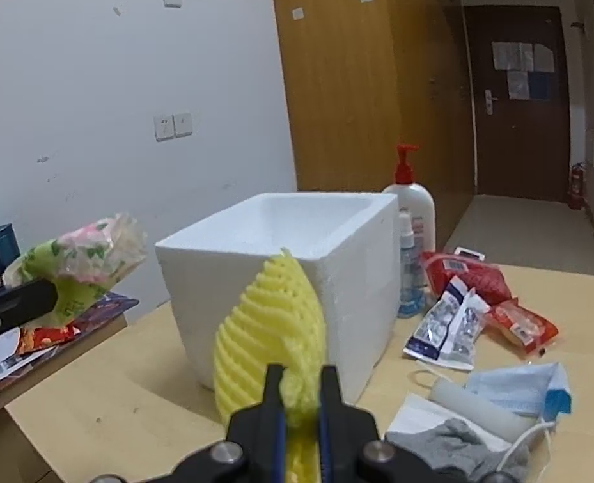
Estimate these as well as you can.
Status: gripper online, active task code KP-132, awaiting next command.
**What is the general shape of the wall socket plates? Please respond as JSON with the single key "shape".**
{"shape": "square"}

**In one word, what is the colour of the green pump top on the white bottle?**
Red

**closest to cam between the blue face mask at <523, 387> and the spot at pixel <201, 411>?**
blue face mask at <523, 387>

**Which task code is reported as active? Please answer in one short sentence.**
The active task code is KP-132.

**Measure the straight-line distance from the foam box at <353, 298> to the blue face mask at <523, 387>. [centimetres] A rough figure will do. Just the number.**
18

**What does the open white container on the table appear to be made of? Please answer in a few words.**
White polystyrene foam

